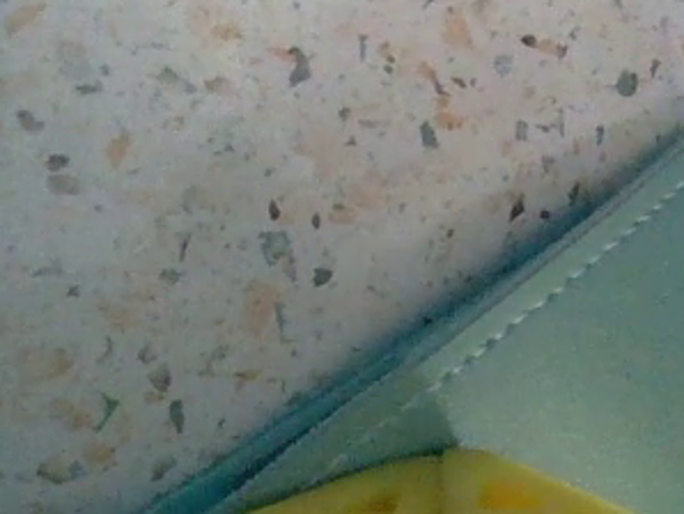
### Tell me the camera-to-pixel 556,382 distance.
4.1 inches

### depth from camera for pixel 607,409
4.3 inches

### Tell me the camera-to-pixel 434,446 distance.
3.7 inches

